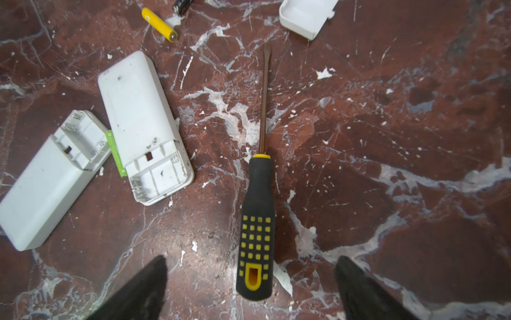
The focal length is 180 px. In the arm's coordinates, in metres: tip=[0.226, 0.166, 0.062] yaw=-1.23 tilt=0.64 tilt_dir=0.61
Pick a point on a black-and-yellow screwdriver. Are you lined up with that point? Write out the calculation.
Black-and-yellow screwdriver: at (258, 221)
Spot straight below the gripper: (254, 248)
Error right in the picture ≈ 0.003 m
Error up in the picture ≈ 0.016 m
Picture right, in the arm's axes = (cos(yaw), sin(yaw)) = (cos(-1.23), sin(-1.23)) = (0.334, -0.942)
Picture up, in the arm's axes = (-sin(yaw), cos(yaw)) = (0.942, 0.334)
Move = error right * picture right + error up * picture up = 0.003 * (0.334, -0.942) + 0.016 * (0.942, 0.334) = (0.016, 0.003) m
New position = tip + move = (0.226, 0.166) + (0.016, 0.003) = (0.242, 0.169) m
Length of the move = sqrt(0.016^2 + 0.003^2) = 0.016 m
Lined up (within 0.02 m)? 0.016 < 0.02, so yes
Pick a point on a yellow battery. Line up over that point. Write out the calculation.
Yellow battery: at (160, 24)
Spot straight below the gripper: (254, 248)
Error right in the picture ≈ -0.093 m
Error up in the picture ≈ 0.186 m
Picture right, in the arm's axes = (cos(yaw), sin(yaw)) = (cos(-1.23), sin(-1.23)) = (0.334, -0.942)
Picture up, in the arm's axes = (-sin(yaw), cos(yaw)) = (0.942, 0.334)
Move = error right * picture right + error up * picture up = -0.093 * (0.334, -0.942) + 0.186 * (0.942, 0.334) = (0.144, 0.150) m
New position = tip + move = (0.226, 0.166) + (0.144, 0.150) = (0.370, 0.316) m
Length of the move = sqrt(0.144^2 + 0.150^2) = 0.208 m
Already lined up (within 0.02 m)? 0.208 >= 0.02, so no
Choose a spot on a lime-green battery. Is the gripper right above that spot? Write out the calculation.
Lime-green battery: at (116, 153)
Spot straight below the gripper: (254, 248)
Error right in the picture ≈ -0.130 m
Error up in the picture ≈ 0.067 m
Picture right, in the arm's axes = (cos(yaw), sin(yaw)) = (cos(-1.23), sin(-1.23)) = (0.334, -0.942)
Picture up, in the arm's axes = (-sin(yaw), cos(yaw)) = (0.942, 0.334)
Move = error right * picture right + error up * picture up = -0.130 * (0.334, -0.942) + 0.067 * (0.942, 0.334) = (0.020, 0.145) m
New position = tip + move = (0.226, 0.166) + (0.020, 0.145) = (0.246, 0.311) m
Length of the move = sqrt(0.020^2 + 0.145^2) = 0.146 m
Lined up (within 0.02 m)? 0.146 >= 0.02, so no
